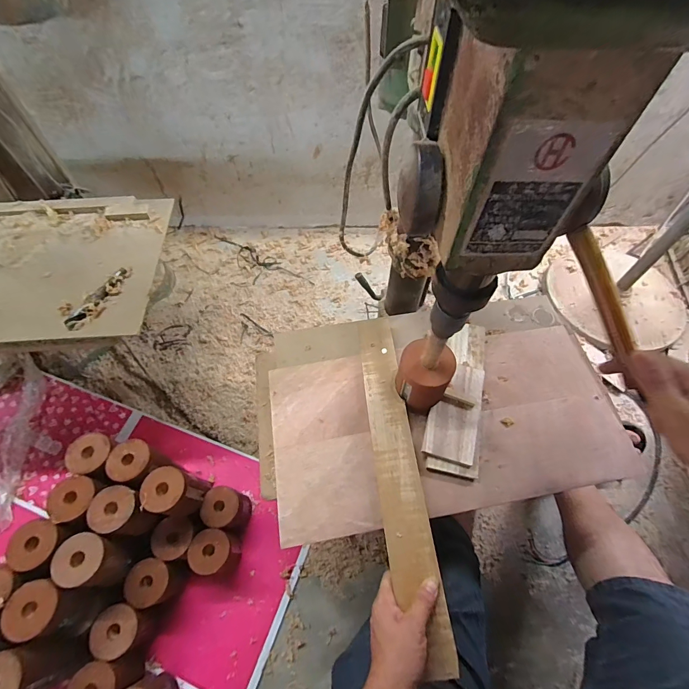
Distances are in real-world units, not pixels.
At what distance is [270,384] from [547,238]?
0.461m

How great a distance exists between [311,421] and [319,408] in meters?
0.025

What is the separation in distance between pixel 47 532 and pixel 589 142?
882mm

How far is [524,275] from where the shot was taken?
1.150 m

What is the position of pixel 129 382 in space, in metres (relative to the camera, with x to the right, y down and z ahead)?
(-0.569, 0.103, 0.945)

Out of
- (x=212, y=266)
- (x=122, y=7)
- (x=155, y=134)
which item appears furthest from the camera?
(x=212, y=266)

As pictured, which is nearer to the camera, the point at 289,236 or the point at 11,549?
the point at 11,549

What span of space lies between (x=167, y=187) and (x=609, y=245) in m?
1.485

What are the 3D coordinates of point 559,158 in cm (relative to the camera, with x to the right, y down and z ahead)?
(13.0, -11.2, 21.1)

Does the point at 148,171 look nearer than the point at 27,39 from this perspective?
No

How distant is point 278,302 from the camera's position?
43.21 inches

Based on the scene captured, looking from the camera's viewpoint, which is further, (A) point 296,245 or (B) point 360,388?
(A) point 296,245

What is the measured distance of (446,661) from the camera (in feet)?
1.259

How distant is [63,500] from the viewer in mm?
630

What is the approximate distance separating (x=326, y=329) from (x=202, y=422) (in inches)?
18.09

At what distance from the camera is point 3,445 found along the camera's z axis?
861mm

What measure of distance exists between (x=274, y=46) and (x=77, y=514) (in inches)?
41.74

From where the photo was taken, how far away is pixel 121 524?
2.027 ft

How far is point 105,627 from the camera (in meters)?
0.611

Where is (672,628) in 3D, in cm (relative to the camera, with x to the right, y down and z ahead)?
(42.6, 37.0, 43.1)

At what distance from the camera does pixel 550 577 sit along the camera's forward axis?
0.720 meters

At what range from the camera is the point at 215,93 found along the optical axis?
903 mm

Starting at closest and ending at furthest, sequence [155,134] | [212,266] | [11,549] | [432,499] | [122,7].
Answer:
[432,499], [11,549], [122,7], [155,134], [212,266]
